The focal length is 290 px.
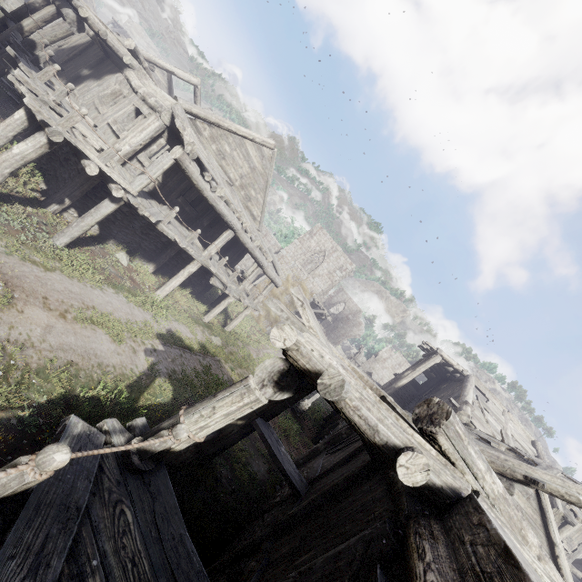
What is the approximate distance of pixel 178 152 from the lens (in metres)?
9.91

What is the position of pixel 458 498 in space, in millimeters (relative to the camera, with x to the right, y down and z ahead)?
(1653, 2047, 2867)

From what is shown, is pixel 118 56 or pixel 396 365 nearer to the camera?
pixel 118 56

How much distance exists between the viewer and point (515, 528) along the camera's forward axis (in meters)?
3.51

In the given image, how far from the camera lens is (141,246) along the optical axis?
13680 mm

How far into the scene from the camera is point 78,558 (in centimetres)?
255

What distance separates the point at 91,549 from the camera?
2.68 meters

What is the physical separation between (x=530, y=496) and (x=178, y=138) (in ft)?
60.5

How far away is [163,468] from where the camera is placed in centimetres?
398

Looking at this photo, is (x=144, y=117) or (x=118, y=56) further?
(x=118, y=56)

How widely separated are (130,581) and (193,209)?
1342 cm

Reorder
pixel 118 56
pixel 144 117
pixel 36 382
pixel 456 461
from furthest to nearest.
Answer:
1. pixel 118 56
2. pixel 144 117
3. pixel 36 382
4. pixel 456 461

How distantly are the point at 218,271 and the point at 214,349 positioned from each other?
3970 mm

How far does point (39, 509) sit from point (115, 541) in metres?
0.86

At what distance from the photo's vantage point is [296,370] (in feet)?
12.4

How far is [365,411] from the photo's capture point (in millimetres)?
3291

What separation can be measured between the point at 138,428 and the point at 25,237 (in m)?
7.50

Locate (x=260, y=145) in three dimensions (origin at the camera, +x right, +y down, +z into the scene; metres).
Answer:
(-1.49, -7.15, 14.25)

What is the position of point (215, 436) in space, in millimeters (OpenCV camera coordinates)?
(-1481, 2829, 5676)

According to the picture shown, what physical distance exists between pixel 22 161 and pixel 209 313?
1113cm

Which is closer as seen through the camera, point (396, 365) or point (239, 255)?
point (239, 255)

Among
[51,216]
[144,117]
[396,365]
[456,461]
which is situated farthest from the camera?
[396,365]

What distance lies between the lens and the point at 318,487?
645cm
